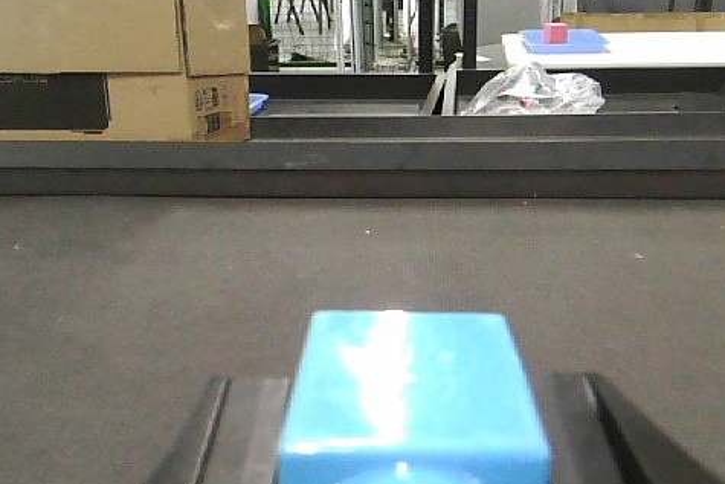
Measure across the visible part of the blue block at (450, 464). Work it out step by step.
Real size ≈ 2.9 cm
Endpoints: (280, 464), (548, 464)
Size in the image = 548 − 280 = 268 px
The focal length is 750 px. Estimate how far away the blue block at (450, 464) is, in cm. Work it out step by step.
Distance = focal length × real size ÷ size in the image = 750 × 2.9 ÷ 268 = 8.1 cm
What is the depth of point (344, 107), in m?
1.752
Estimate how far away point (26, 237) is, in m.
0.884
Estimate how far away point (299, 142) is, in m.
0.953
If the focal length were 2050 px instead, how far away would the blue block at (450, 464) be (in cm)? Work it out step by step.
Distance = focal length × real size ÷ size in the image = 2050 × 2.9 ÷ 268 = 22.2 cm
